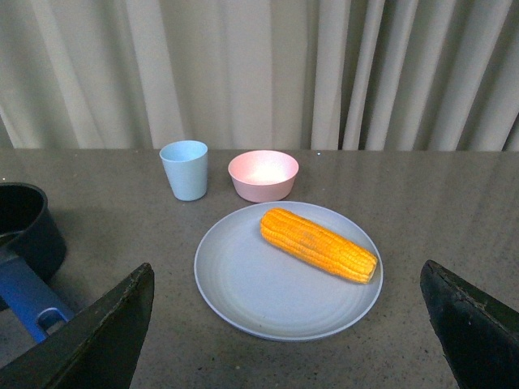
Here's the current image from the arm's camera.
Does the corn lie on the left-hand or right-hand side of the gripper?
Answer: Right, no doubt.
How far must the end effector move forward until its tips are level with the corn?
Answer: 24.7 centimetres along the approach axis.
